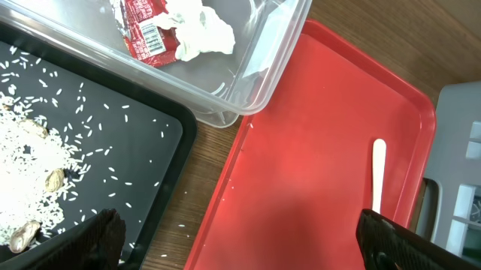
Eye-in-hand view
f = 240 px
Do we move right or left to line up with the red wrapper near (152, 42)? Answer in JSON.
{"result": "left"}
sideways move needed to align with the red tray near (293, 194) in centimetres? Answer in JSON. Count right as positive.
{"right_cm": 6.7}
In the wrist camera's image, what's the vertical gap between the red wrapper near (152, 42) and the gripper's pointing direction in centimetres? Answer in JSON. Use signs: + is up.
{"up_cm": 4.9}
How much farther forward along the gripper's pointing direction is the red wrapper near (152, 42) than the fingertips in centimetres? Answer in JSON.
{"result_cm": 18.9}
Estimate how far from the lens the red tray near (293, 194) is. Use centimetres. Answer in JSON.
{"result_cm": 31.3}
